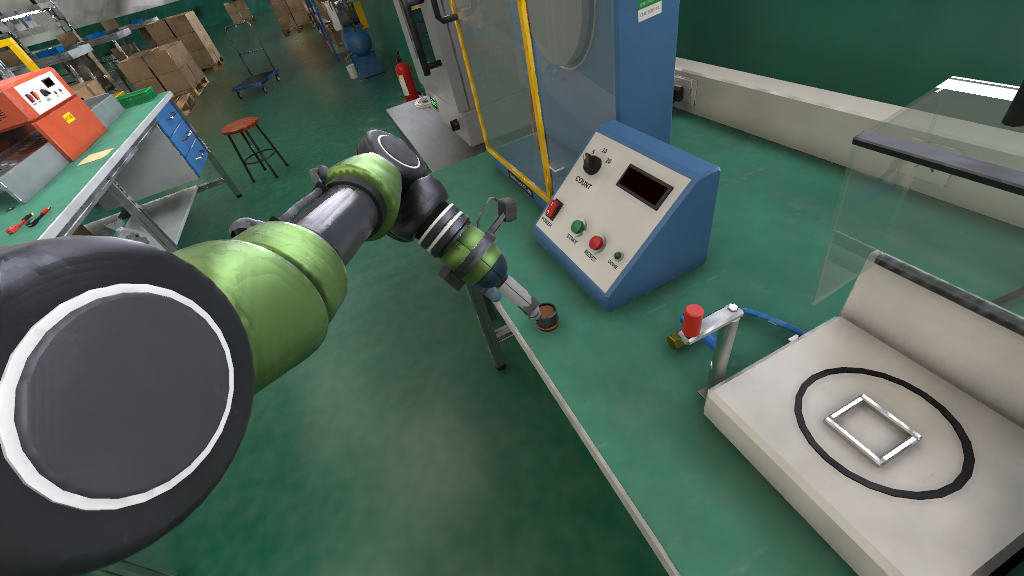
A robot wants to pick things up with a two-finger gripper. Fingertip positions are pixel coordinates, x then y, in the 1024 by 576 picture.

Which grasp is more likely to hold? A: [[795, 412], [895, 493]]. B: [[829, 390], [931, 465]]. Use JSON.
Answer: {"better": "B", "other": "misses"}

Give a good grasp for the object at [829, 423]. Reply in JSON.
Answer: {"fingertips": [[835, 390], [921, 471]]}

